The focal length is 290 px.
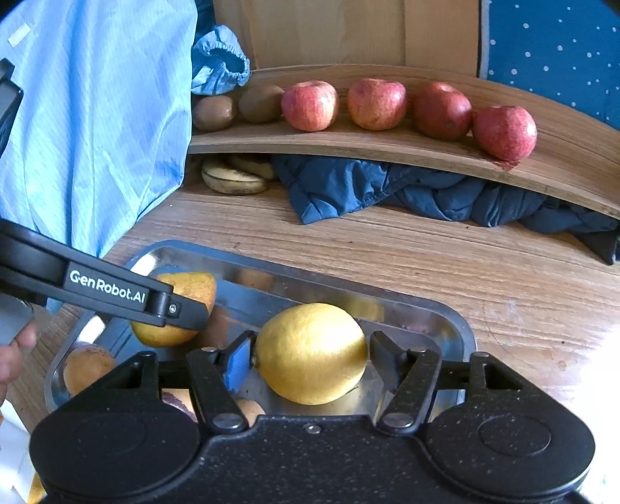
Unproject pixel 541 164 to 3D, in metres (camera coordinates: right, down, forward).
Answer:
(0.249, -0.113, 0.228)

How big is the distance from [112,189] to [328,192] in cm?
25.6

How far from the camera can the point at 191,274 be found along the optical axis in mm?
200

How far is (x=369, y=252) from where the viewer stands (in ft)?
0.823

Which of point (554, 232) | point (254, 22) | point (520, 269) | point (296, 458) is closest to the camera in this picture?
point (296, 458)

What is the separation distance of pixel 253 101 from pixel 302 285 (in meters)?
0.240

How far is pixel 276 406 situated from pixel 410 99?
0.317 m

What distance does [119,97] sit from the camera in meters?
0.242

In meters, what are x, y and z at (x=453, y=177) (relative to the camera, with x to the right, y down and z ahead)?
(0.137, -0.088, 0.250)

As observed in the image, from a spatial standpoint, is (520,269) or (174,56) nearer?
(520,269)

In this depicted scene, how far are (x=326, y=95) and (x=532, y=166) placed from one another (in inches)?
8.99

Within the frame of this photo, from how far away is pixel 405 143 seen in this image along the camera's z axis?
0.846ft

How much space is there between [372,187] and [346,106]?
0.109 meters

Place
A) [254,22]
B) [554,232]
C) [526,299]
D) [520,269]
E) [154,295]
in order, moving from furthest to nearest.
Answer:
1. [254,22]
2. [554,232]
3. [520,269]
4. [526,299]
5. [154,295]

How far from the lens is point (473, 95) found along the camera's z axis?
0.253 meters

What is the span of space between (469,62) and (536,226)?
0.671 feet

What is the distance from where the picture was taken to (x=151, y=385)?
6.4 centimetres

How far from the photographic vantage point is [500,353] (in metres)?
0.168

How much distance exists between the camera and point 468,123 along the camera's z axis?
9.19 inches

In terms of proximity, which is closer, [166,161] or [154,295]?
[154,295]

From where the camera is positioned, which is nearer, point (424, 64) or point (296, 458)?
point (296, 458)

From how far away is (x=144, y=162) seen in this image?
290 millimetres

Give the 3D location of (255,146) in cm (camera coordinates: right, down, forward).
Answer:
(-6.4, -13.1, 29.2)
